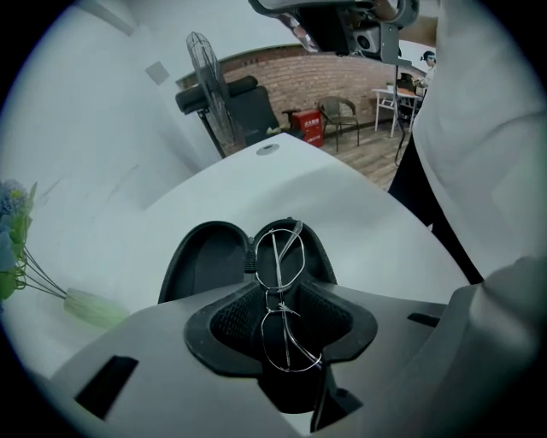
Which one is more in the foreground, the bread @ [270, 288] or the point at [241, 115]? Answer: No bread in view
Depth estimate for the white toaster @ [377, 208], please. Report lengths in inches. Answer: Not in view
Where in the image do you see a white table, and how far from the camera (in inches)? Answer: [282, 192], 8.7 inches
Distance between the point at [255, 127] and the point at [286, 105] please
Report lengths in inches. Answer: 23.3 inches
